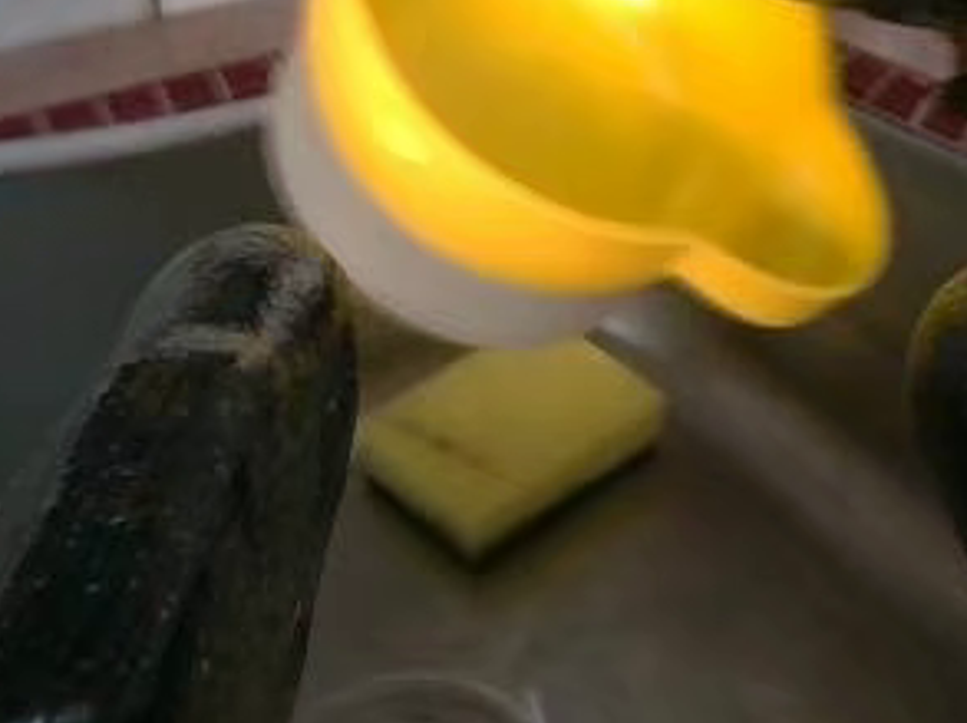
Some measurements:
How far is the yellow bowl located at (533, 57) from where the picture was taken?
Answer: The yellow bowl located at (533, 57) appears at a camera distance of 28.0 cm.
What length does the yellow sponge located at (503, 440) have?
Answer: At full length, the yellow sponge located at (503, 440) measures close to 9.8 cm.
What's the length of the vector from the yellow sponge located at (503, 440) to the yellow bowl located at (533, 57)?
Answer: The yellow bowl located at (533, 57) lies at a distance from the yellow sponge located at (503, 440) of about 22.8 cm.
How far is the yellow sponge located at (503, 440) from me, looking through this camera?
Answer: The yellow sponge located at (503, 440) has a depth from the camera of 47.6 cm.
